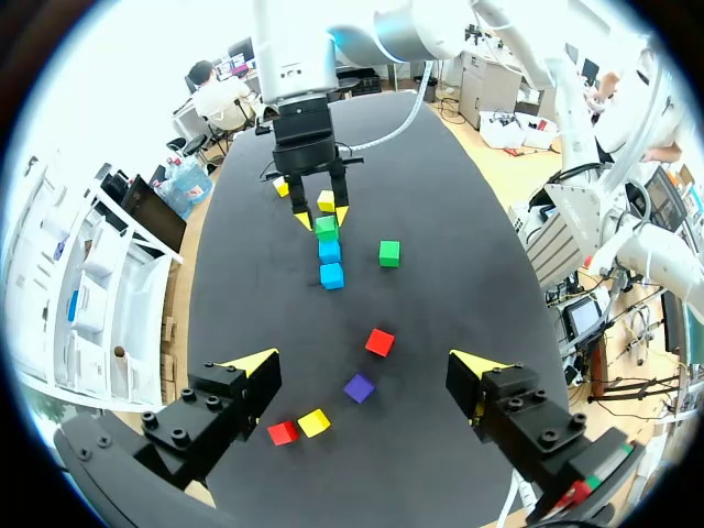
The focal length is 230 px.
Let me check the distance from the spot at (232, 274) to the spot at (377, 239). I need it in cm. Approximately 29.2 centimetres.
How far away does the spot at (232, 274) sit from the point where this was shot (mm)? It's 411 millimetres away.
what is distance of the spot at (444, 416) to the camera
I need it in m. 0.266 metres, roughly.
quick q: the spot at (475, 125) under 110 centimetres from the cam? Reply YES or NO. NO
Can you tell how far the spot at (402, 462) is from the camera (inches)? I'd say 9.5 inches.
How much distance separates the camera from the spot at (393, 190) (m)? About 0.445 metres.
